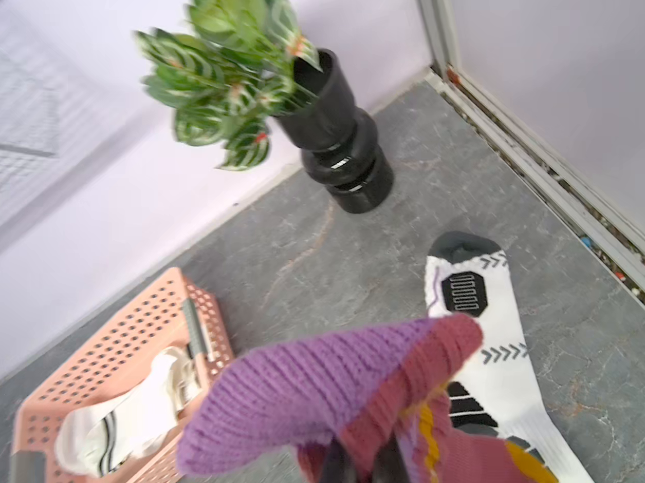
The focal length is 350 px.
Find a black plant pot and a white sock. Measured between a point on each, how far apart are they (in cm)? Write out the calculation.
Black plant pot: pixel (333, 131), depth ≈ 36.9 cm
White sock: pixel (121, 428), depth ≈ 46.4 cm
Difference across the image ≈ 45.1 cm
Depth difference = 46.4 - 36.9 = 9.5 cm
Distance = sqrt(difference across the image^2 + depth difference^2) = sqrt(45.1^2 + 9.5^2) = 46.1 cm
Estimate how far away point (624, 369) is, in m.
0.30
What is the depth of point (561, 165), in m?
0.40
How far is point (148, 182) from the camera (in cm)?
53.5
